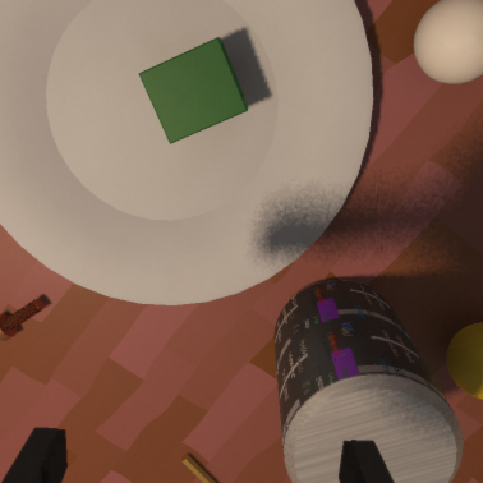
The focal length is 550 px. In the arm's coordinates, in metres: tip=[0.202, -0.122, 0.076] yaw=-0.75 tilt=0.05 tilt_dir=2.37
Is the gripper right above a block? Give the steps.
Block: pixel (194, 90)
Going straight down, the gripper lands at: (226, 262)
Error right in the picture ≈ -0.019 m
Error up in the picture ≈ 0.092 m
Picture right, in the arm's axes = (cos(yaw), sin(yaw)) = (cos(-0.75), sin(-0.75)) = (0.732, -0.682)
Picture up, in the arm's axes = (-sin(yaw), cos(yaw)) = (0.682, 0.732)
Move = error right * picture right + error up * picture up = -0.019 * (0.732, -0.682) + 0.092 * (0.682, 0.732) = (0.049, 0.080) m
Goal = tip + move = (0.202, -0.122) + (0.049, 0.080) = (0.251, -0.042) m
Length of the move = sqrt(0.049^2 + 0.080^2) = 0.094 m
Lined up (within 0.02 m)? 0.094 >= 0.02, so no
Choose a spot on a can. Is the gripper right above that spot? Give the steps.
Can: pixel (358, 391)
Going straight down, the gripper lands at: (226, 262)
Error right in the picture ≈ 0.056 m
Error up in the picture ≈ -0.016 m
Picture right, in the arm's axes = (cos(yaw), sin(yaw)) = (cos(-0.75), sin(-0.75)) = (0.732, -0.682)
Picture up, in the arm's axes = (-sin(yaw), cos(yaw)) = (0.682, 0.732)
Move = error right * picture right + error up * picture up = 0.056 * (0.732, -0.682) + (-0.016) * (0.682, 0.732) = (0.030, -0.050) m
Goal = tip + move = (0.202, -0.122) + (0.030, -0.050) = (0.232, -0.172) m
Length of the move = sqrt(0.030^2 + (-0.050)^2) = 0.058 m
Lined up (within 0.02 m)? 0.058 >= 0.02, so no
